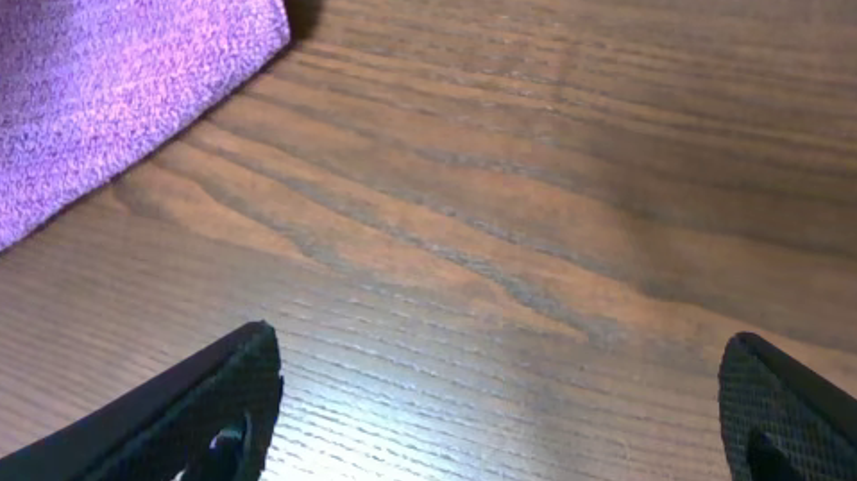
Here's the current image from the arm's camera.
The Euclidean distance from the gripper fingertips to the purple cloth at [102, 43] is 24 cm.
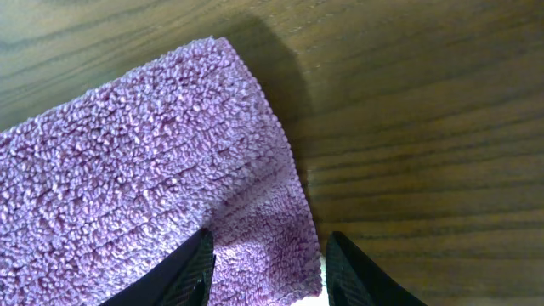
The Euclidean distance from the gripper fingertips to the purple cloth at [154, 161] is 5 cm.
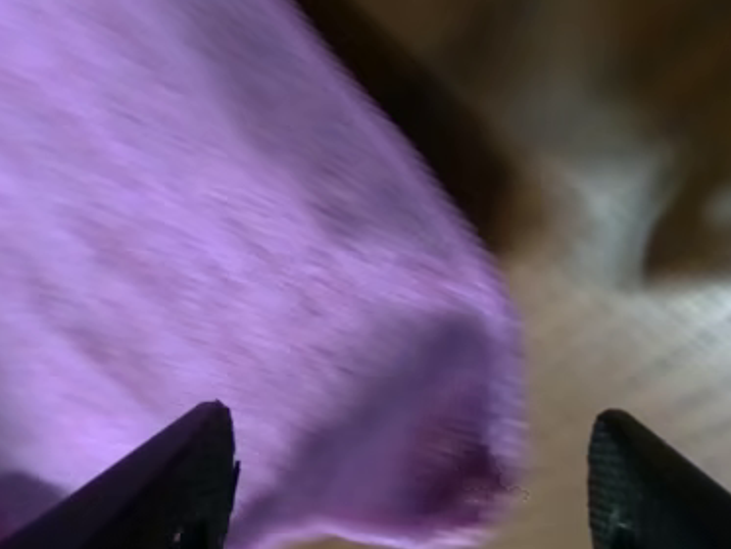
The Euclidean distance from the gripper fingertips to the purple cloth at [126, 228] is 9 cm.
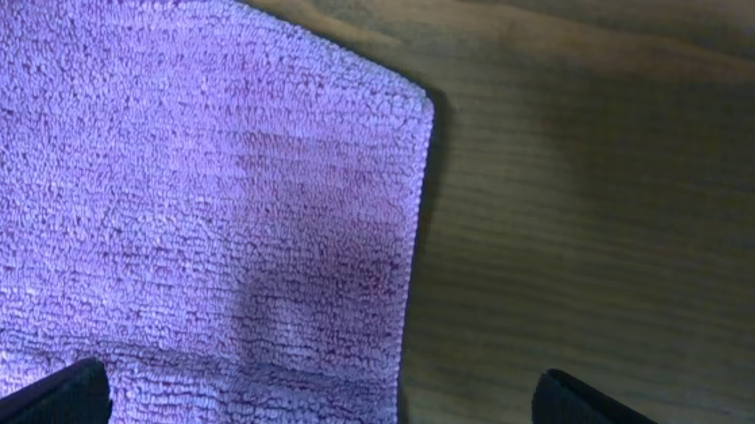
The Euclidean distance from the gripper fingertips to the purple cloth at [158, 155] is 10 cm.
